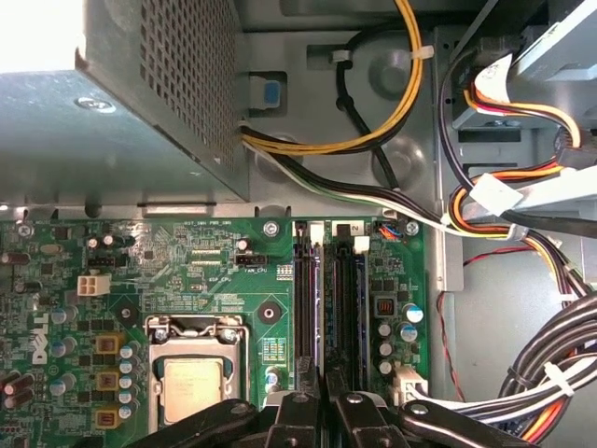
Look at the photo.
The perforated power-supply box at (121, 102) lies at roughly 0.07m from the camera.
The processor socket at (192, 387) appears at a camera distance of 0.18m.
The vector from pixel (57, 216) to the processor socket at (192, 387) has a length of 0.12m.
The green motherboard at (187, 251) lies at a distance from the perforated power-supply box at (121, 102) of about 0.13m.
